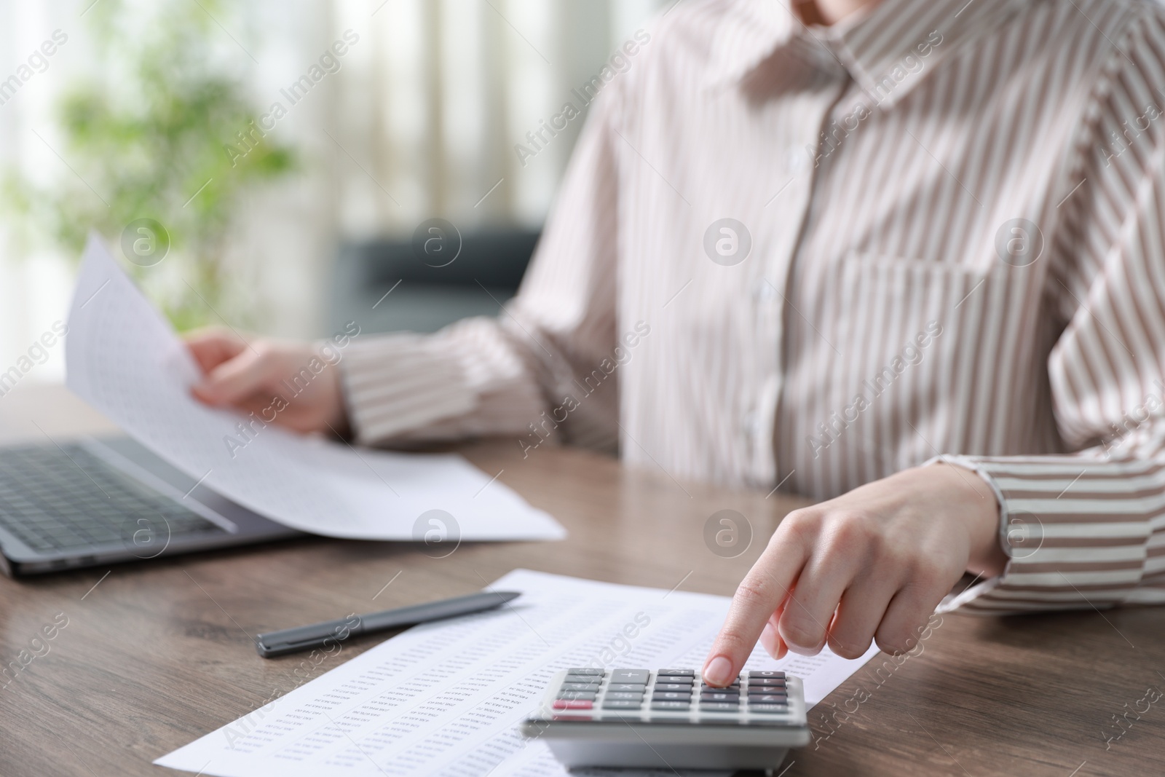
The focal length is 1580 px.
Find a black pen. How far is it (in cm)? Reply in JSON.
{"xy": [376, 623], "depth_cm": 66.6}
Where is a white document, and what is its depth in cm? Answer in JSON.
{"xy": [268, 454], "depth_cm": 86.6}
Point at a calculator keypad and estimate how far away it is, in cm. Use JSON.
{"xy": [670, 695], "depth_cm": 56.1}
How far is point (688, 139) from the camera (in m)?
1.06
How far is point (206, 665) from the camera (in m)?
0.63
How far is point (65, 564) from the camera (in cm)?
73.6
